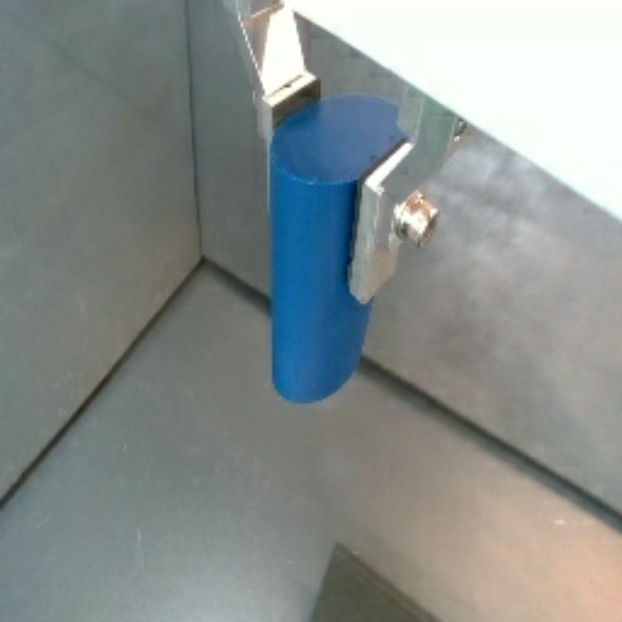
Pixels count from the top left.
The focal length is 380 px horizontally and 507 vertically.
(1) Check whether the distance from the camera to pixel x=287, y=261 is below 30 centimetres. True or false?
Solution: true
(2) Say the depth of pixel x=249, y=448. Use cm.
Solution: 28.6 centimetres
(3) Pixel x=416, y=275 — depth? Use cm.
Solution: 30.3 centimetres
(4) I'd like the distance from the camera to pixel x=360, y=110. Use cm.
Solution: 14.1 centimetres
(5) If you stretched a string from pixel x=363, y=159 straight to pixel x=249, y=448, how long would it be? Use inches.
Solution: 8.1 inches
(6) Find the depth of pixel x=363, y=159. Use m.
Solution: 0.124 metres
